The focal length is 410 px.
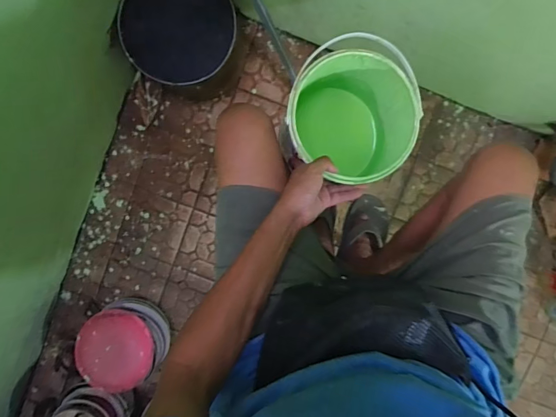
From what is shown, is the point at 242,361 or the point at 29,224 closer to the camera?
the point at 242,361

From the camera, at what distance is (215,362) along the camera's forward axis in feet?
1.422

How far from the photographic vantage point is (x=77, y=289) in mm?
1363

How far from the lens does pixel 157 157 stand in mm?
1318

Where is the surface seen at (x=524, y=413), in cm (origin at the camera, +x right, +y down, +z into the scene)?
(84.2, 69.8, 138.5)

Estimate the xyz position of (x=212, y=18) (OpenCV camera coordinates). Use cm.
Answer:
(-17.8, -51.4, 109.8)

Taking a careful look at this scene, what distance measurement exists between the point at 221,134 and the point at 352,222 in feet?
1.630

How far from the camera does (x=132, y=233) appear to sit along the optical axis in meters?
1.366

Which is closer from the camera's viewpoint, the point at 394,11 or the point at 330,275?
the point at 330,275

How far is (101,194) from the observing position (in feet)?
4.379

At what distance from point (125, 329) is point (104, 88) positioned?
0.687m

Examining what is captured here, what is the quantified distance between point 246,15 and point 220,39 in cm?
17.5

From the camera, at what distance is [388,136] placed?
0.687m

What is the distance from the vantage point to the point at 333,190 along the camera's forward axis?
22.76 inches

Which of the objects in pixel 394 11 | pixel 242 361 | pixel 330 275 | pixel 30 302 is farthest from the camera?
pixel 30 302

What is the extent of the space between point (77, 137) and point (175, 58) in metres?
0.330

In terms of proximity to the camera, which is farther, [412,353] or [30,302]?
[30,302]

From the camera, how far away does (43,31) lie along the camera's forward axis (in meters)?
0.807

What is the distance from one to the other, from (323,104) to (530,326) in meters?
1.144

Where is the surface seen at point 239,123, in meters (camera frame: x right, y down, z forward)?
(-0.053, -0.116, 0.554)

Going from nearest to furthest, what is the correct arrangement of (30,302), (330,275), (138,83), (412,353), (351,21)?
(412,353)
(330,275)
(351,21)
(30,302)
(138,83)

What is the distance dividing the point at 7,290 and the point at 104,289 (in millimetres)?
362

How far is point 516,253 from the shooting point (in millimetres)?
540
